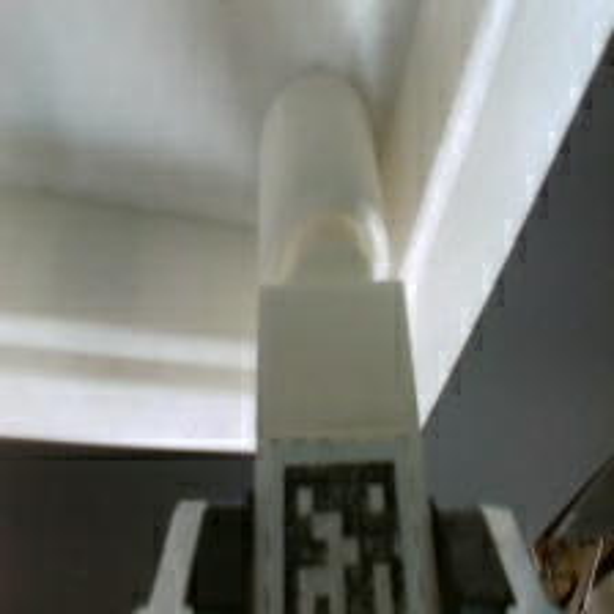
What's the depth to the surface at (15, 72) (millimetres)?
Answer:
106 millimetres
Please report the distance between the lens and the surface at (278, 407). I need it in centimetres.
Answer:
7.3 centimetres
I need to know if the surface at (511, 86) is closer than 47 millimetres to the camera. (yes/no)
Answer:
No
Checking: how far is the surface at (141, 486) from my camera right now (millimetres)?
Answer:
210 millimetres
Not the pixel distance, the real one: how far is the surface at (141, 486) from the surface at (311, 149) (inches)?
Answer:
6.0 inches
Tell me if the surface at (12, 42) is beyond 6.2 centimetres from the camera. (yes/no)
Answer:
Yes
